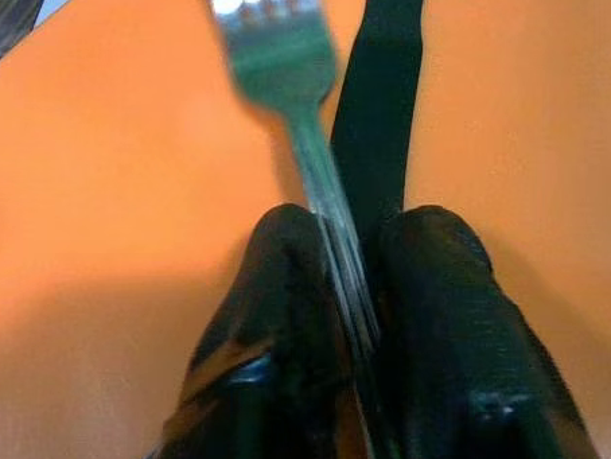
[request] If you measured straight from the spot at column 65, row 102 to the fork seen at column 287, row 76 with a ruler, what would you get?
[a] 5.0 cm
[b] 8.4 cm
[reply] a
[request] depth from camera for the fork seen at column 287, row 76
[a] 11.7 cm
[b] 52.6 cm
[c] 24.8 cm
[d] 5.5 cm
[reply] a
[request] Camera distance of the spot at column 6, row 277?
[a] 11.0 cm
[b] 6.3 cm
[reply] a
